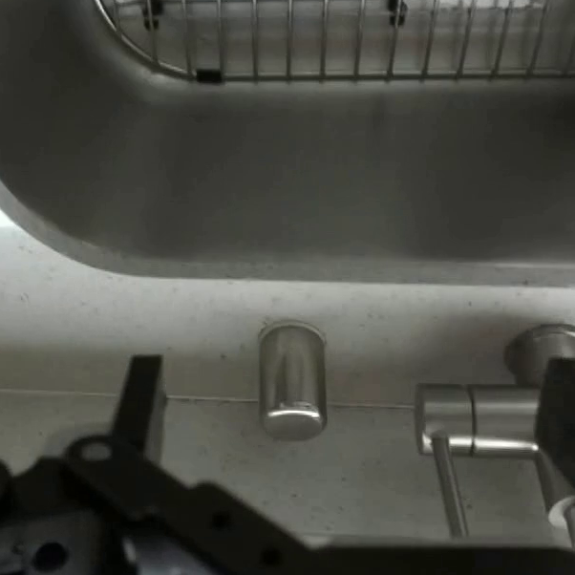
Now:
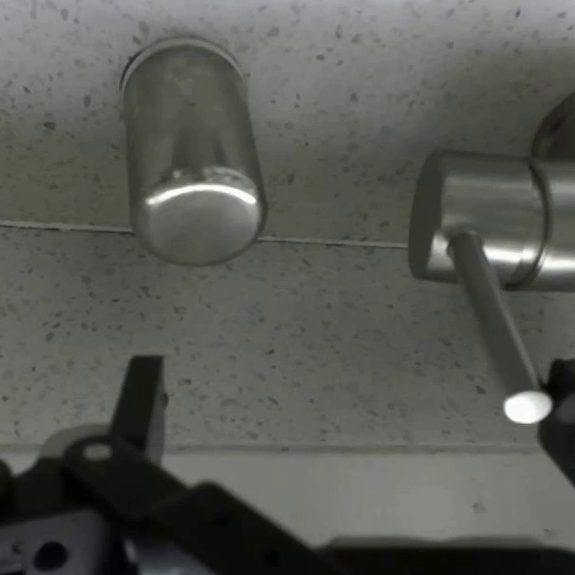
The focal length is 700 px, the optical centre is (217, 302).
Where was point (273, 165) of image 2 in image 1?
[347, 369]
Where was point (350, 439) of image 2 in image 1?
[384, 534]
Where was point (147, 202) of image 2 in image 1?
[267, 413]
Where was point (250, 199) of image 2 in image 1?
[315, 414]
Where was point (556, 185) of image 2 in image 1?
[481, 406]
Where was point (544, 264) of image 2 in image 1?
[479, 447]
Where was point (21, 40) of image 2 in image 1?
[208, 325]
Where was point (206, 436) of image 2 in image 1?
[303, 528]
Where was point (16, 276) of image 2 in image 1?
[207, 431]
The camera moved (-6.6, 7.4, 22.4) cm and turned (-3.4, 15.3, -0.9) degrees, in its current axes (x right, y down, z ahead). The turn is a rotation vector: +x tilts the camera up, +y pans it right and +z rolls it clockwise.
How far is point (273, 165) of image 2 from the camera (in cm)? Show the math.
Match in image 1: (347, 369)
Lens distortion: small
Without the rotation = (347, 369) rotated by (3.4, -15.3, 0.9) degrees = (158, 327)
Shift in y = 327 - 165 = 162 px
Pixels from centre = 327 - 302 = 25 px
Depth = (focal length * move down - pixels from centre * move ahead) / shift = (700 * 7.4 - 25 * 22.4) / 162 = (5180 - 560) / 162 = 4620 / 162 = 28.5 cm
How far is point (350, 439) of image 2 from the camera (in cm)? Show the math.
Match in image 1: (384, 534)
Lens distortion: small
Without the rotation = (384, 534) rotated by (3.4, -15.3, 0.9) degrees = (190, 484)
Shift in x = 190 - 350 = -160 px
Pixels from centre = 190 - 217 = -27 px
Depth = (focal length * move right - pixels from centre * move ahead) / shift = (700 * (-6.6) - (-27) * 22.4) / (-160) = (-4620 - (-604.8)) / (-160) = -4015.2 / (-160) = 25.1 cm
